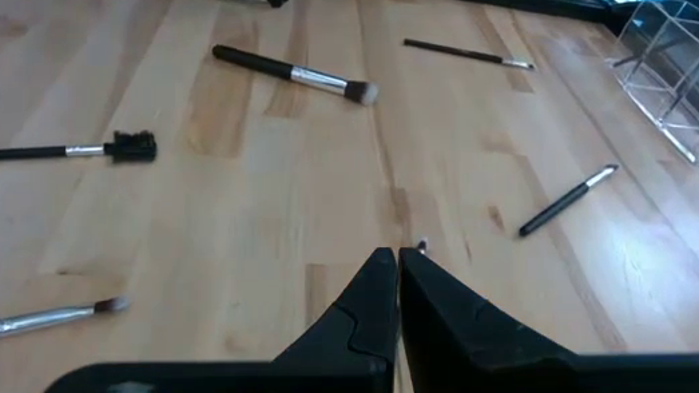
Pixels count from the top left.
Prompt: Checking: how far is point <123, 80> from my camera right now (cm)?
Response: About 32.2cm

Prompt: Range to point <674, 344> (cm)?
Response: About 24.2cm

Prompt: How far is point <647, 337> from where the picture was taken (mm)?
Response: About 242mm

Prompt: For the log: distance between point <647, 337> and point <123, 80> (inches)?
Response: About 15.1in

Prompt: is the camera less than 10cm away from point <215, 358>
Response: Nope

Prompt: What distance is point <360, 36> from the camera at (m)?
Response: About 0.431m

